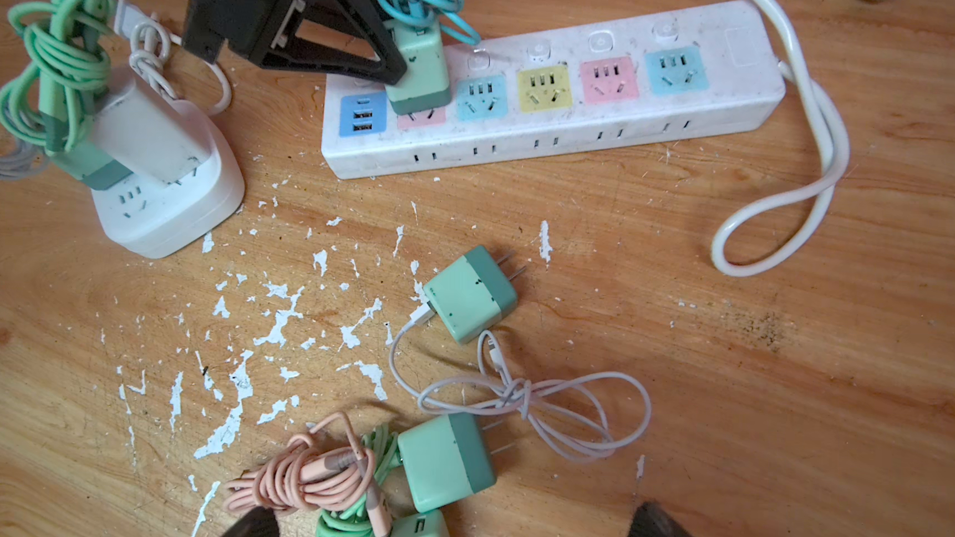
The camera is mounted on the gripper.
If the gripper pushed the power strip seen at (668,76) sideways away from itself, which way would the power strip slide, right or left, from the camera's view? Answer: Right.
If the power strip must end up exactly halfway across the photo, which way does it travel, right or left? Answer: Left.
